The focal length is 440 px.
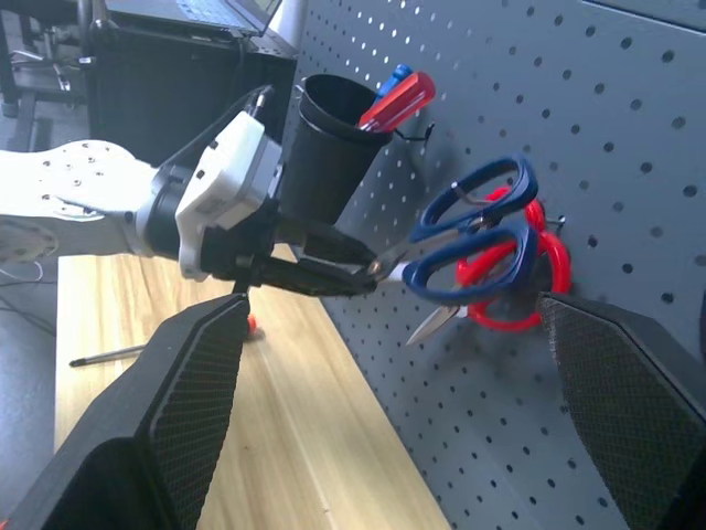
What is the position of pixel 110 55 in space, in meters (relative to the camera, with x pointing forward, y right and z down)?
(0.595, -0.327, -0.290)

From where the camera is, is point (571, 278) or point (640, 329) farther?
point (571, 278)

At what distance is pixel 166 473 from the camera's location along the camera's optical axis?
6.3cm

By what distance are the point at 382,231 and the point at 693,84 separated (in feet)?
0.959

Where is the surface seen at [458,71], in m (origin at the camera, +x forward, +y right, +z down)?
(0.338, 0.088, -0.152)

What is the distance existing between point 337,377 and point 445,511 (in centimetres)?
16.9

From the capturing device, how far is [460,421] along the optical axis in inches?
14.64

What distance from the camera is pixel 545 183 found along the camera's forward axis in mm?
281

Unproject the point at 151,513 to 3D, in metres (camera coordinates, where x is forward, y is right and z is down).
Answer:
(0.065, -0.030, 0.038)

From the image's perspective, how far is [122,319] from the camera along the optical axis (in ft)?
1.544

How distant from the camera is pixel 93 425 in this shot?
0.060 metres

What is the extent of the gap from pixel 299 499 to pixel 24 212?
0.300 metres

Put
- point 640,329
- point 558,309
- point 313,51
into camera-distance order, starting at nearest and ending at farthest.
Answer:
point 640,329 → point 558,309 → point 313,51

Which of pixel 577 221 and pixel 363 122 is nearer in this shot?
pixel 577 221

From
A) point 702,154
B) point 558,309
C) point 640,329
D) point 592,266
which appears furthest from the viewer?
point 592,266

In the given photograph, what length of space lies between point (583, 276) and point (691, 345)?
2.53 inches

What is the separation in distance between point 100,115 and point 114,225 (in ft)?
1.562

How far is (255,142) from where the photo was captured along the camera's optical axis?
0.742 feet

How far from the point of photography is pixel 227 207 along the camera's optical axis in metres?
0.230

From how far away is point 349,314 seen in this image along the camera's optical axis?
1.732ft

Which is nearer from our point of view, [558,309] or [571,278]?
[558,309]

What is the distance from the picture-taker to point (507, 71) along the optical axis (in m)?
0.298
